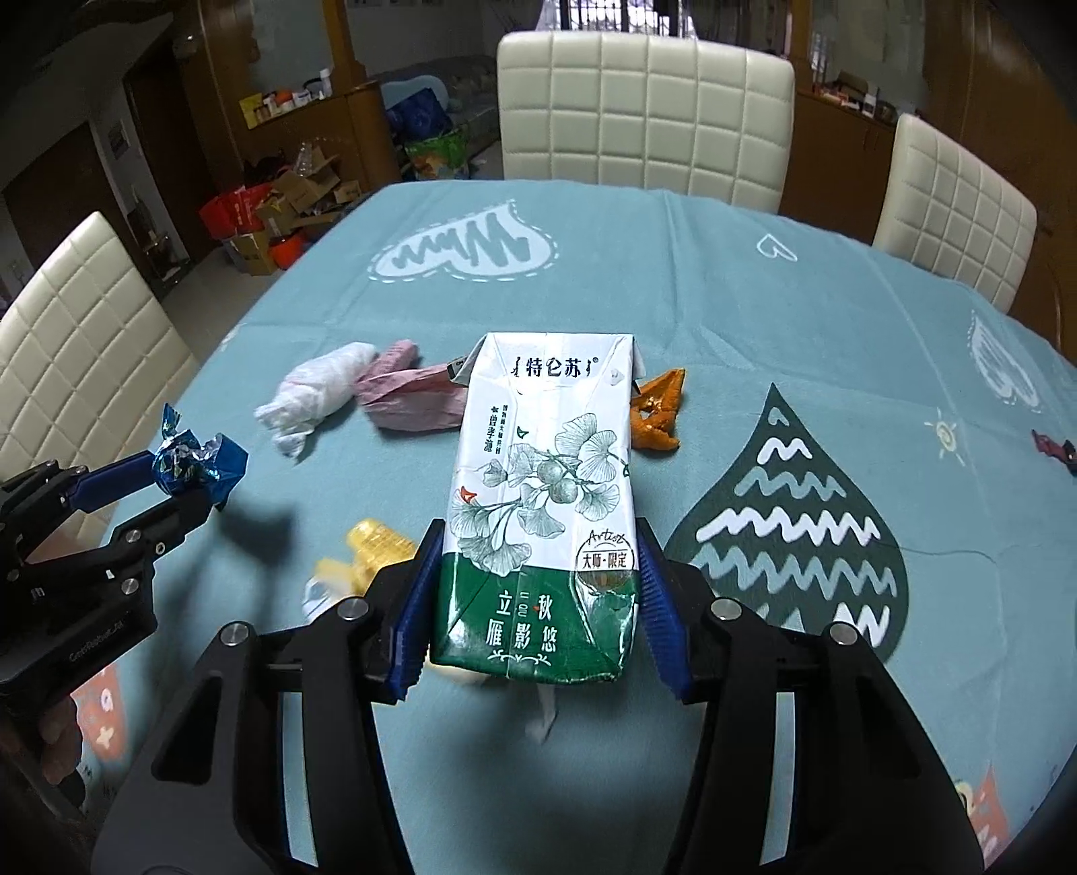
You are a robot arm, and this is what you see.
**Where the carton at (x=540, y=566) currently is, that's where the orange scrap at (x=659, y=396) should go; what's the move in the camera's left/right, up/down and forward/back directions?**
left 6.4cm / down 5.1cm / back 11.6cm

**From this view, does the carton at (x=540, y=566) appear narrower than 3cm?**
no

